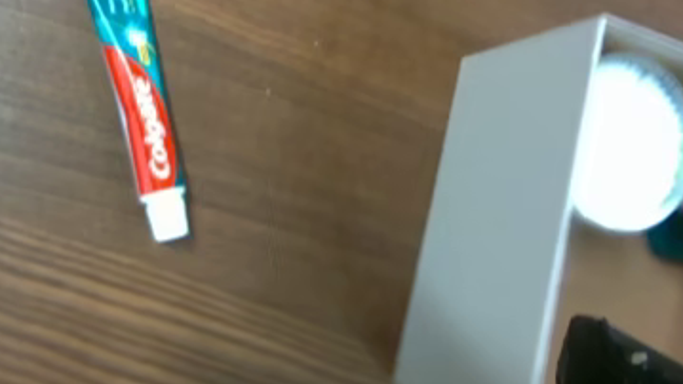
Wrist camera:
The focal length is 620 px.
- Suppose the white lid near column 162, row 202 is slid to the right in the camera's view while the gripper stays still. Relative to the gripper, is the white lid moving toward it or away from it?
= toward it
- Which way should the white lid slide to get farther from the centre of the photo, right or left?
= left
